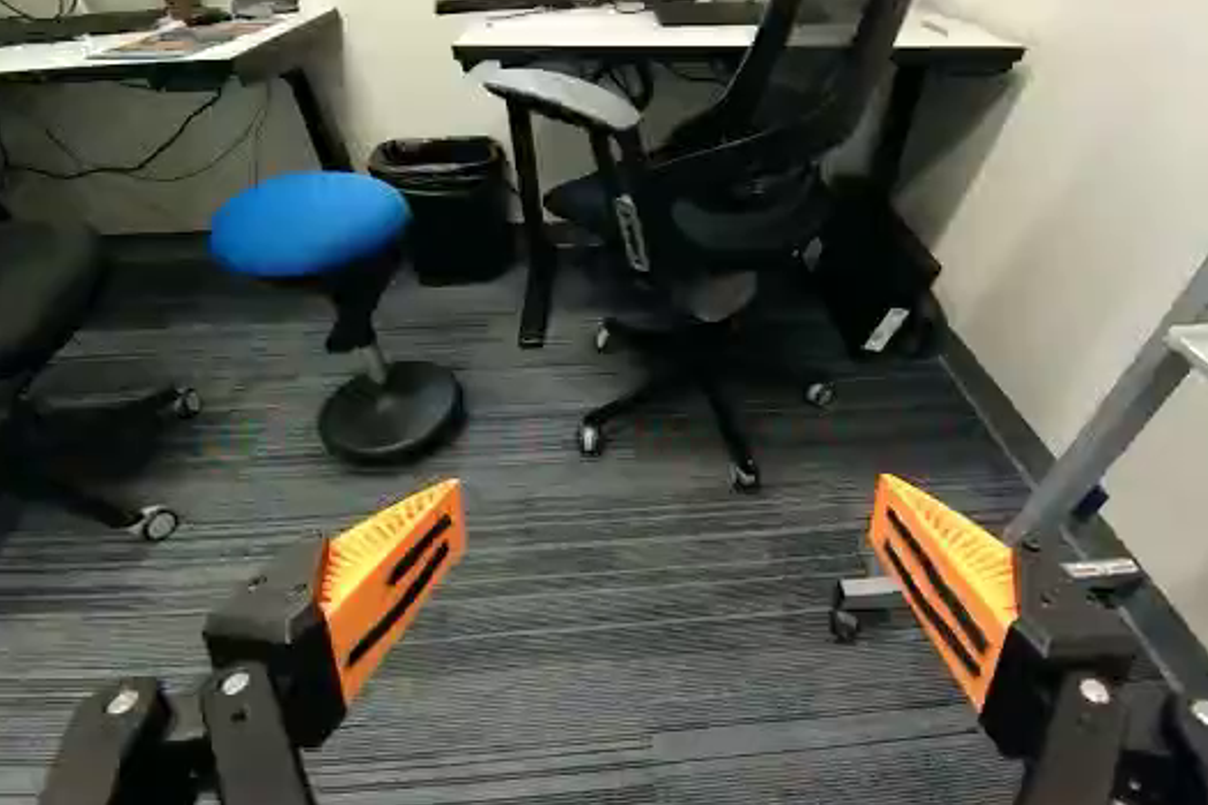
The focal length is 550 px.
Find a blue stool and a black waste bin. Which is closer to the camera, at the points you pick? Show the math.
Blue stool: at (320, 231), depth ≈ 89.6 cm
Black waste bin: at (447, 178), depth ≈ 161.8 cm
Depths: 89.6 < 161.8
Answer: blue stool
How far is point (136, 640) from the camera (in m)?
0.949
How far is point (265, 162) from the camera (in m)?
1.744
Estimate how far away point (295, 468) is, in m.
1.247
